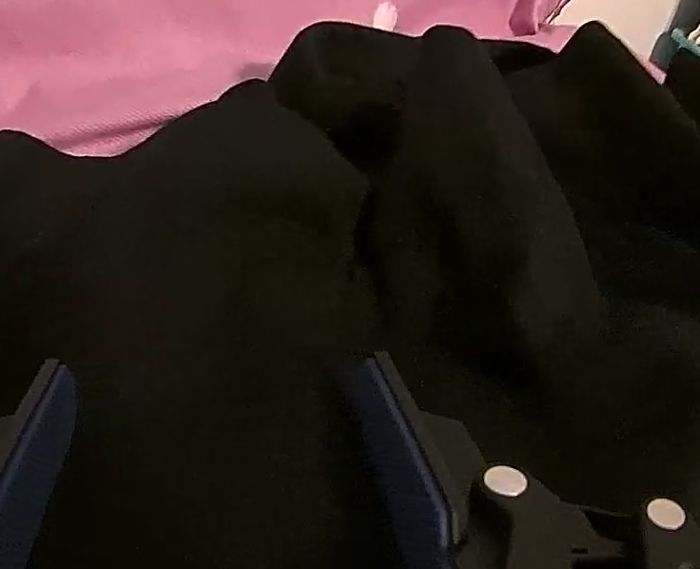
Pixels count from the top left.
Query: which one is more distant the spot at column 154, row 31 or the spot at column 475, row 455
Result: The spot at column 154, row 31.
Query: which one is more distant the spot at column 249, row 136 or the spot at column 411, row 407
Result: The spot at column 249, row 136.
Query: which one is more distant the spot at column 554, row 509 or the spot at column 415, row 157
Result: The spot at column 415, row 157.
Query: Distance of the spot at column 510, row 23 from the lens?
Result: Approximately 0.396 meters.
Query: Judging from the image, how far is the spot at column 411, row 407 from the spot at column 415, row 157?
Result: Approximately 0.080 meters.
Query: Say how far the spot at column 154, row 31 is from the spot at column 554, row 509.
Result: Approximately 0.268 meters.
